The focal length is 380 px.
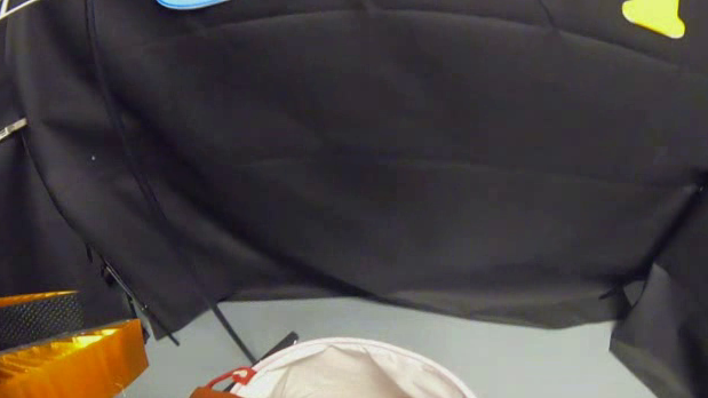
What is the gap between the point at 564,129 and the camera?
2.019 feet

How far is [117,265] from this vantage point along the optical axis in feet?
3.162

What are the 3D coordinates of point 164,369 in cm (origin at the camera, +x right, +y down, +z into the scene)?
(-73.7, 66.1, 108.8)

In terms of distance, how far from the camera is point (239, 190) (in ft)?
2.654

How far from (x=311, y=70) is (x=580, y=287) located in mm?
923

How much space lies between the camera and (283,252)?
91.3 centimetres

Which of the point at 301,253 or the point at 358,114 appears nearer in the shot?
the point at 358,114

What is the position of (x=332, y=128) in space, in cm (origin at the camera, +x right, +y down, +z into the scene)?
(-4.3, -15.4, 69.2)

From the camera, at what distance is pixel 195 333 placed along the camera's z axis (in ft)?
3.968

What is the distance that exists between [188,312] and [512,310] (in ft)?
3.609

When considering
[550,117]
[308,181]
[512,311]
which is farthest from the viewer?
[512,311]

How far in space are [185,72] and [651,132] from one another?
952 mm

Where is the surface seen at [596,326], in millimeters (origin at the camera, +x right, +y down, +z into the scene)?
(777, 430, 914)

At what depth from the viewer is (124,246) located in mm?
939

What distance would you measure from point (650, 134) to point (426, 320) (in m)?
0.852

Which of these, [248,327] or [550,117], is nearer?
[550,117]

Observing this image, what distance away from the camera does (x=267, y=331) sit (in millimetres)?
1085

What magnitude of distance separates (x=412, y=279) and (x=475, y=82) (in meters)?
0.577

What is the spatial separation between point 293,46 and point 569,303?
104.9 centimetres

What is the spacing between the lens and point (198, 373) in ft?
3.506

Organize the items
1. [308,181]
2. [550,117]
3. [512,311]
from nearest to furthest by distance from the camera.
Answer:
[550,117]
[308,181]
[512,311]

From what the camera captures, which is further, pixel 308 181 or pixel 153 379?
pixel 153 379

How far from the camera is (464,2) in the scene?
1.686 feet
